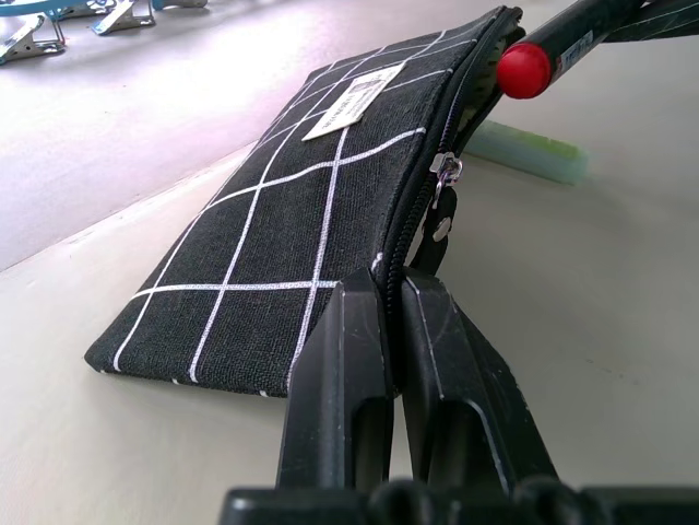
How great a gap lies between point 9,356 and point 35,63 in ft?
0.831

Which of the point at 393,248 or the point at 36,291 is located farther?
the point at 36,291

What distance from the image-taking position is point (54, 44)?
32.1 centimetres

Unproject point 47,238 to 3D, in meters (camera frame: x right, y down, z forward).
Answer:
(-0.138, -0.010, 0.194)

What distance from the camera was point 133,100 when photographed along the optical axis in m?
0.281

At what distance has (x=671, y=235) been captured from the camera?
8.77 inches

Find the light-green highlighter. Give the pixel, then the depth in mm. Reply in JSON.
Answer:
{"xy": [525, 151], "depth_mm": 251}

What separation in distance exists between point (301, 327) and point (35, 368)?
0.108m

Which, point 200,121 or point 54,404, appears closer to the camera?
point 54,404

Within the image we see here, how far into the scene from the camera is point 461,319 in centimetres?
7.5

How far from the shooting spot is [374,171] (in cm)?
13.1

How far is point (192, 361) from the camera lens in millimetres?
134

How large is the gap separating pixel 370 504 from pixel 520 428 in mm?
26

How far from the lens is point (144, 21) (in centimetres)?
36.3

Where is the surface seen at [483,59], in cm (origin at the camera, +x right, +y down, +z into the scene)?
(4.6, -7.0, 14.8)

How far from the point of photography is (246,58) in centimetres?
33.5

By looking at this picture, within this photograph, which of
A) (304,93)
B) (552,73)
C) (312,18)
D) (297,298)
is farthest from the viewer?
(312,18)

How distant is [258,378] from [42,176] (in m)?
0.188
